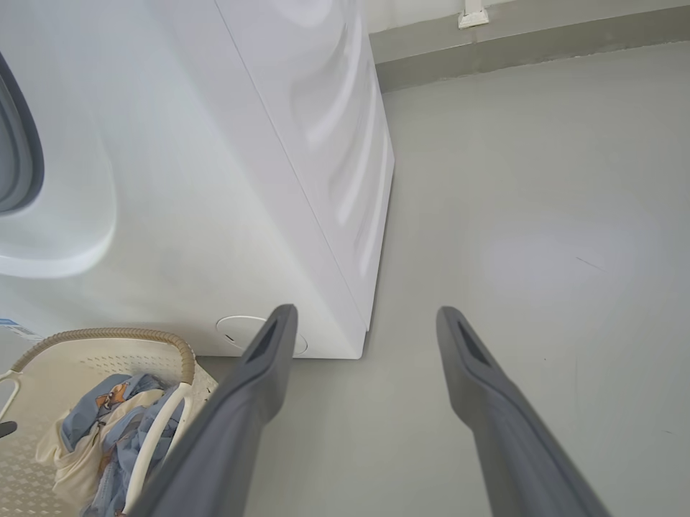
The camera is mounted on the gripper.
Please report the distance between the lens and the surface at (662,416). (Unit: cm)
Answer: ~30.1 centimetres
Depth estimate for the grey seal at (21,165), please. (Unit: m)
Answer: ~0.268 metres
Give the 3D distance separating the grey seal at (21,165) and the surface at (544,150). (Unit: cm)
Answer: ~66.5 centimetres
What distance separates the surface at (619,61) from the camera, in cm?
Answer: ~67.5 centimetres
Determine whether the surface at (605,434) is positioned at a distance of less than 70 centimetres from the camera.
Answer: yes
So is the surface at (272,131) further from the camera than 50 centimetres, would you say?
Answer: no
